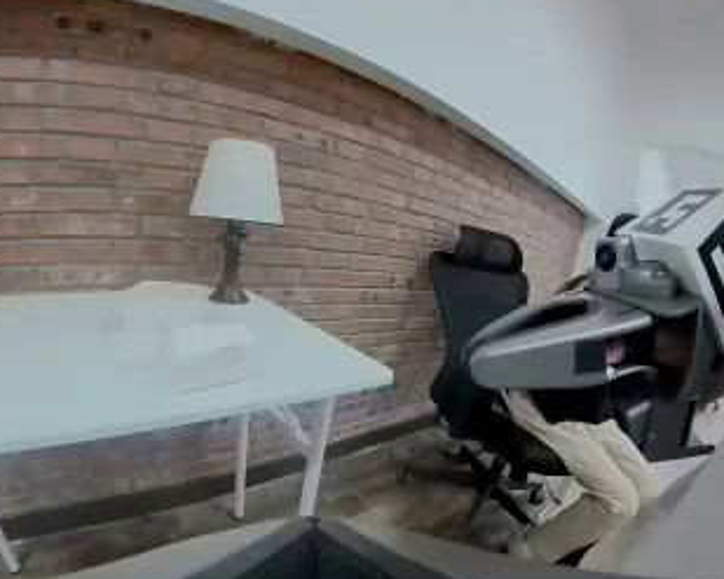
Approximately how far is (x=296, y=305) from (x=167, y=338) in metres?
0.740

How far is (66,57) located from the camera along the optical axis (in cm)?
57.5

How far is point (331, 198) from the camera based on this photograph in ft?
3.682

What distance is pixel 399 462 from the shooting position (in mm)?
1500

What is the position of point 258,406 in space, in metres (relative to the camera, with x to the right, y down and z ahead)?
(-0.122, 0.138, 0.391)

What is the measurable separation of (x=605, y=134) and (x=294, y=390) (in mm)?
2851

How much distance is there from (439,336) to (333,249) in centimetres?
78.9

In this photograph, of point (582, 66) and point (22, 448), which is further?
point (582, 66)

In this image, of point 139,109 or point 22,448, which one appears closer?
point 22,448

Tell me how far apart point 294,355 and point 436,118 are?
1.184m

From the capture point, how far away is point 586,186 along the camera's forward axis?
2.181m

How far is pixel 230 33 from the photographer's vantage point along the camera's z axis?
31.62 inches

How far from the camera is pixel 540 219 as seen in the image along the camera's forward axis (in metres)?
2.132

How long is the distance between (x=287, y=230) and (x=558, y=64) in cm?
173.8

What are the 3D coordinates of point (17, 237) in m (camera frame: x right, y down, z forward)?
(-0.753, -0.146, 0.582)

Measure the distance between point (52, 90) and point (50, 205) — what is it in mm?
261

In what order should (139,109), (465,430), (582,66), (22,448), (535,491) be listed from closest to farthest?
(22,448) → (139,109) → (465,430) → (535,491) → (582,66)

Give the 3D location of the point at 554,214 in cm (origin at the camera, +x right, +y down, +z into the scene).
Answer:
(127.9, -52.2, 226.7)

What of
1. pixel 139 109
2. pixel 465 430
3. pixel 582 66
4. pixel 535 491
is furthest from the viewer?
pixel 582 66

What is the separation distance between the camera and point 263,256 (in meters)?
1.013

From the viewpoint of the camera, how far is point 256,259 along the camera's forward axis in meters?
0.999

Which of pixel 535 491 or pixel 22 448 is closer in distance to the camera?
pixel 22 448

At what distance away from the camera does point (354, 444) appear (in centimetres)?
150.9
